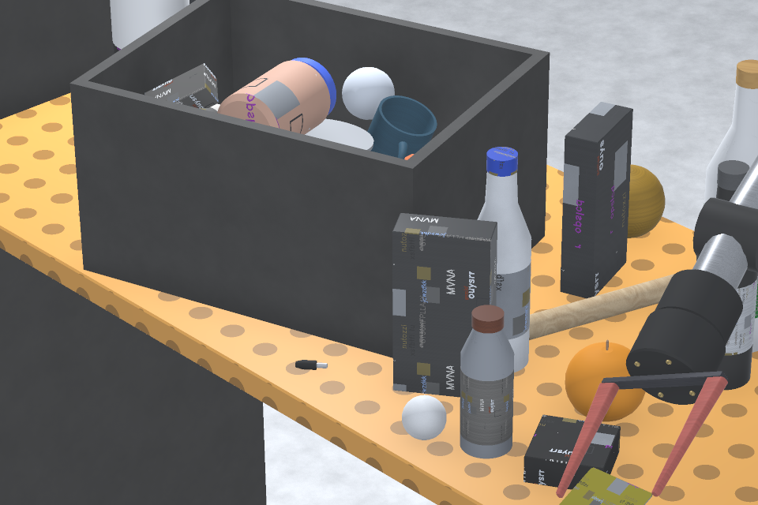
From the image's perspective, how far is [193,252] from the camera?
2.670m

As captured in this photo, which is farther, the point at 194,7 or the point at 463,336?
the point at 194,7

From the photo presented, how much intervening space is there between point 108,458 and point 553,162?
1.674m

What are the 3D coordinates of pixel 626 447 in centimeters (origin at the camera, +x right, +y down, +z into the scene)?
(23.5, 18.5, 245.4)

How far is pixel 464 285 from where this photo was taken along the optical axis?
2469 mm

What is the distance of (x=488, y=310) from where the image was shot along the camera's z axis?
2.394 m

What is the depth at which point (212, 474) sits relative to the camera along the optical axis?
11.714 ft

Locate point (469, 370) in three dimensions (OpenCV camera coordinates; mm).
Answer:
(84, 109, 2399)

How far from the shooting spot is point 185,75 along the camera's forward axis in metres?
2.729

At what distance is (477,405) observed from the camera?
241.2 centimetres

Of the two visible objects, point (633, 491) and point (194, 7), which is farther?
point (194, 7)

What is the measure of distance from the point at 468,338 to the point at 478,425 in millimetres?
86

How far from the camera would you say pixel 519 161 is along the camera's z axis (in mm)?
2706

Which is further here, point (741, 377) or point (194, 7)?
point (194, 7)

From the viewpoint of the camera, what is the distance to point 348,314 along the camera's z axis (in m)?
2.602

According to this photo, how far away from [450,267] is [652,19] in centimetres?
306.4

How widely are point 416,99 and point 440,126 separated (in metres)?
0.039
